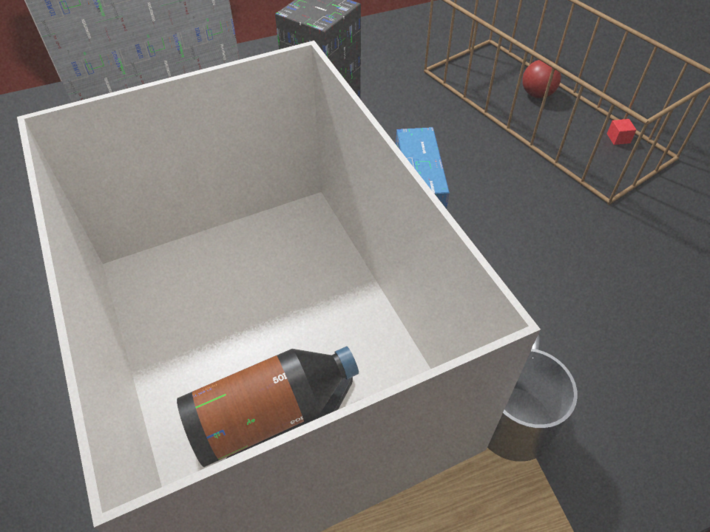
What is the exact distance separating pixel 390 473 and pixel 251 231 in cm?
37.3

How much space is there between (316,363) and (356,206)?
0.664 feet

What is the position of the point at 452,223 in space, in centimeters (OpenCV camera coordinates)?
(7.7, -3.4, 46.7)

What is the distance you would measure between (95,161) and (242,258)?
19.9cm

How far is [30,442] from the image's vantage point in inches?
23.11

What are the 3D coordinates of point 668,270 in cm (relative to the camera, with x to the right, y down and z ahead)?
(38.0, 0.5, 71.8)

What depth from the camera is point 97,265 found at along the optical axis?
2.196 feet

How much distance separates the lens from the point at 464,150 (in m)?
0.855

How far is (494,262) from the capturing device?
28.58 inches

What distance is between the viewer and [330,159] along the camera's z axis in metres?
0.707

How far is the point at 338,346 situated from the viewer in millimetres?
649

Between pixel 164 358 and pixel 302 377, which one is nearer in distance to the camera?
pixel 302 377

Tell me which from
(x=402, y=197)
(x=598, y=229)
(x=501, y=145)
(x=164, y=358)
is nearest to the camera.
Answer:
(x=402, y=197)

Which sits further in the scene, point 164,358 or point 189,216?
point 189,216

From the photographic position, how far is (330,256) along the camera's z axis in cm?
72.8

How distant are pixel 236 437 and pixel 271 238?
0.287m

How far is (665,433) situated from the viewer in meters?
0.590

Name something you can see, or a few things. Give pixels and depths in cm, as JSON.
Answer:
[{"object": "block", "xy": [621, 131], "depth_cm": 84.2}, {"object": "mug", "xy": [535, 404], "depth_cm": 60.4}]
